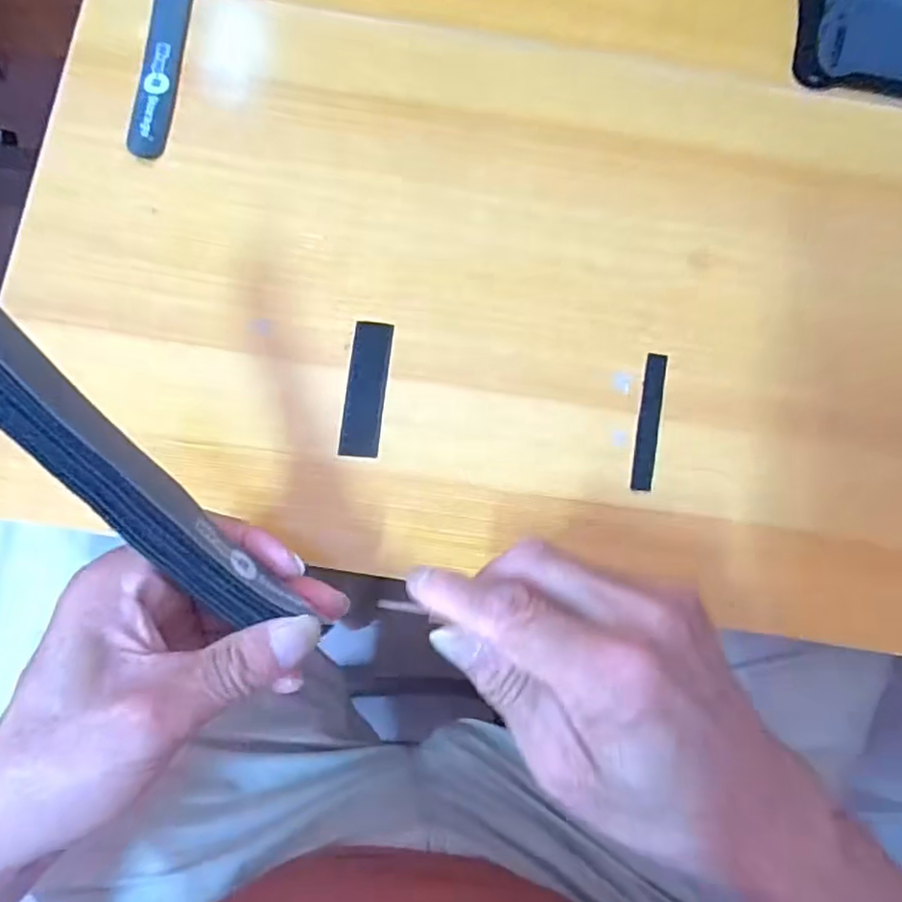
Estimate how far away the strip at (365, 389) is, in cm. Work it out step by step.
Edge pixels: (376, 322), (358, 458)
True size ~ 6.9 cm
Apparent size = sqrt((376 - 358)**2 + (458 - 322)**2) = 137 px
Focal length ~ 630 px
Depth = focal length * true size / apparent size = 630 * 6.9 / 137 = 31.7 cm
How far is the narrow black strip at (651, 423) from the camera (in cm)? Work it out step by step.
Edge pixels: (657, 353), (640, 492)
True size ~ 7.1 cm
Apparent size = sqrt((657 - 640)**2 + (492 - 353)**2) = 140 px
Depth = focal length * true size / apparent size = 630 * 7.1 / 140 = 31.9 cm
